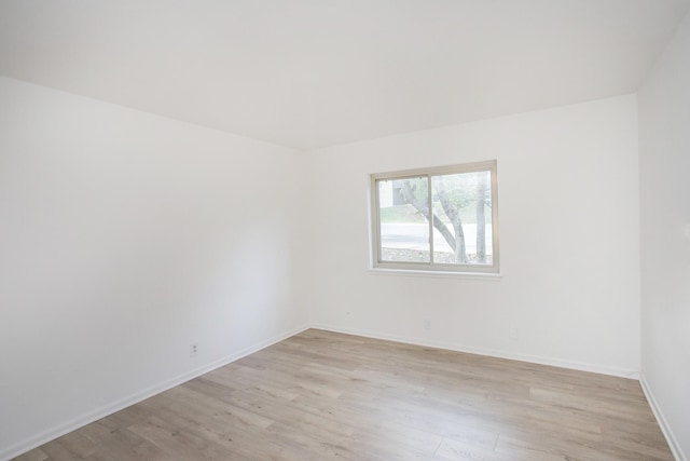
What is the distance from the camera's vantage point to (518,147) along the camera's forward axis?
3355 mm

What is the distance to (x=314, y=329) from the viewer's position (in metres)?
4.65

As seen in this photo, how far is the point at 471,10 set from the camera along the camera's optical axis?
1.66m

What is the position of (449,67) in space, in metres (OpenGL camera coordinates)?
(0.69, 1.08, -2.27)

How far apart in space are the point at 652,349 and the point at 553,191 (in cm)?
144

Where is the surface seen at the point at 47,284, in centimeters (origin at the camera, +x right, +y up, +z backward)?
(-207, -38, -239)

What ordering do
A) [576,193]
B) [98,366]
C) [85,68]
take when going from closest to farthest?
[85,68] < [98,366] < [576,193]

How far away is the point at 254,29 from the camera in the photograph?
179 cm

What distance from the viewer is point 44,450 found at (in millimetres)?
2232

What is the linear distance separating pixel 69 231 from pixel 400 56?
2.61 m

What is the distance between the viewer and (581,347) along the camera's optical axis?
312 cm

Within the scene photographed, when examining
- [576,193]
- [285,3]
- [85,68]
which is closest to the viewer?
[285,3]

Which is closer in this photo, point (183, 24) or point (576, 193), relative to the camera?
point (183, 24)

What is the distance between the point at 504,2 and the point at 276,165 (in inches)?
124

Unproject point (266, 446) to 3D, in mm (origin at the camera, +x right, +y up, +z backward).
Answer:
(-505, -1393, -2215)

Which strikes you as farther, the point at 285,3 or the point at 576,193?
the point at 576,193

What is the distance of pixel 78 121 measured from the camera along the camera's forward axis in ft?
8.36

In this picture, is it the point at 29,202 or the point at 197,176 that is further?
the point at 197,176

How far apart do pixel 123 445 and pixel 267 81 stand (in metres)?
2.64

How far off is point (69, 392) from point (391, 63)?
10.5 ft

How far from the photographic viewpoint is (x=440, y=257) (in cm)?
396

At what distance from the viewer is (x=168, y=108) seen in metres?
2.89

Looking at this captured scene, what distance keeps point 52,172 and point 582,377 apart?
4504 millimetres
